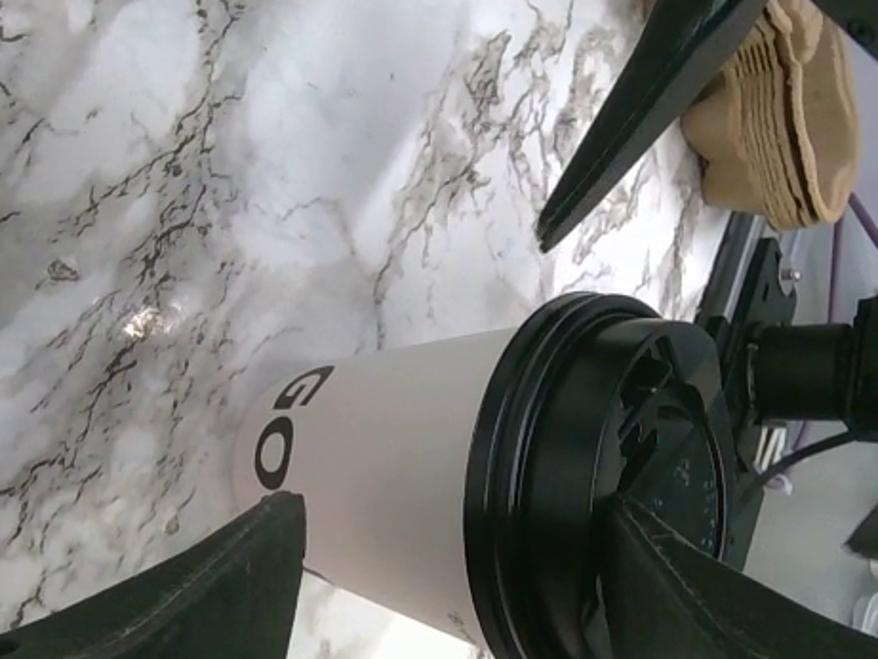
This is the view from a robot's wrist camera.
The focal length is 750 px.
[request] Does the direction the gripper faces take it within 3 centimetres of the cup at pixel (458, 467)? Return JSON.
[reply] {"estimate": true}
